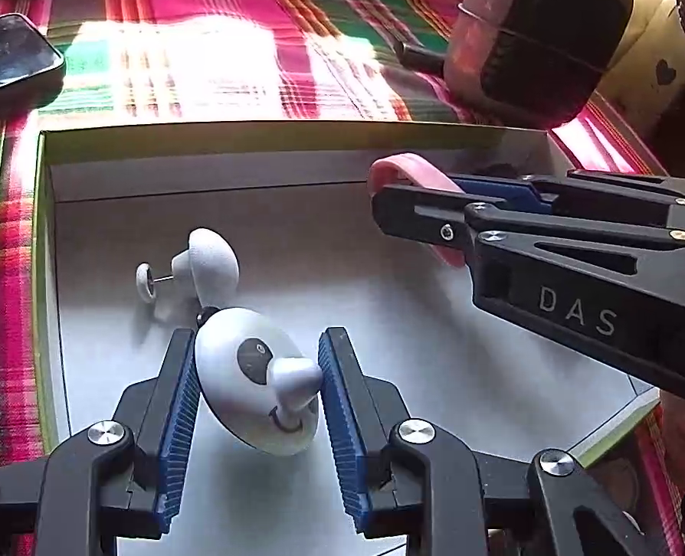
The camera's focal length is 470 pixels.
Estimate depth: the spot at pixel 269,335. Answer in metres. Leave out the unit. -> 0.119
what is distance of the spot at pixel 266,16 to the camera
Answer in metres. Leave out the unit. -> 0.277
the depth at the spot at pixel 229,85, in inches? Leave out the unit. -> 8.6
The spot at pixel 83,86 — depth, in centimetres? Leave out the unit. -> 18.3
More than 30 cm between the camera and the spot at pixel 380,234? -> no
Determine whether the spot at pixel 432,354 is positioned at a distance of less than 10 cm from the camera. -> no
